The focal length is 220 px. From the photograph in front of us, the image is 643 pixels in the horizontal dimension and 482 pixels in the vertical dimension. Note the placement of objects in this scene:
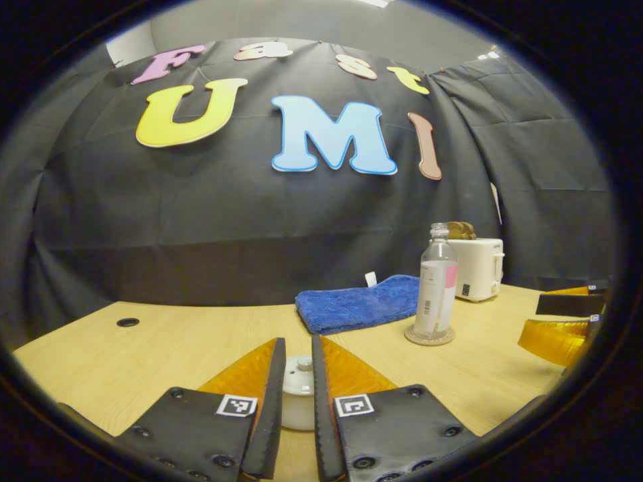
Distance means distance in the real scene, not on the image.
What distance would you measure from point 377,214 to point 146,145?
71.6 cm

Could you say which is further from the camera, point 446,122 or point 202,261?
point 446,122

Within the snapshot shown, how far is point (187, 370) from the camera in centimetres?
19.6

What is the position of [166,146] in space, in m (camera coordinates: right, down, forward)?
(-0.419, -0.310, 0.423)

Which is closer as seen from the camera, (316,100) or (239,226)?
(239,226)

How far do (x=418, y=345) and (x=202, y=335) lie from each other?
0.379 metres

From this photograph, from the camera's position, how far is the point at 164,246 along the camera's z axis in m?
0.431

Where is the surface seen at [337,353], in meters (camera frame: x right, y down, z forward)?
(0.012, 0.079, 0.115)

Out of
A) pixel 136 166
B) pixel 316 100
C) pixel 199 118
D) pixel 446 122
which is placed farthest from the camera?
pixel 446 122

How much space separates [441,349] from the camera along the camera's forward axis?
257mm

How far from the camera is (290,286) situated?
529 mm

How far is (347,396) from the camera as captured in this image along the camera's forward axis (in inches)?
2.54

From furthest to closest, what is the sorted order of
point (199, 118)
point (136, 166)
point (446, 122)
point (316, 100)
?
1. point (446, 122)
2. point (316, 100)
3. point (199, 118)
4. point (136, 166)

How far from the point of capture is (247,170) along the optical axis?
0.497 m

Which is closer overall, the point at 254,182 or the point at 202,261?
the point at 202,261

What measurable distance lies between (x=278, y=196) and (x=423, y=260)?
374 millimetres

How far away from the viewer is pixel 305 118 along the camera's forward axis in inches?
21.32

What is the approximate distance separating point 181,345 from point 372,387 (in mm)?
339

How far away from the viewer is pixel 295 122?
1.751 ft

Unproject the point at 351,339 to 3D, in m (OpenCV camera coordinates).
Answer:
(0.055, 0.190, 0.331)

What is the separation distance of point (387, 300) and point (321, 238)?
0.239 metres

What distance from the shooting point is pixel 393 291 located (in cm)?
51.6

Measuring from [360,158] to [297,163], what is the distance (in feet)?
0.607
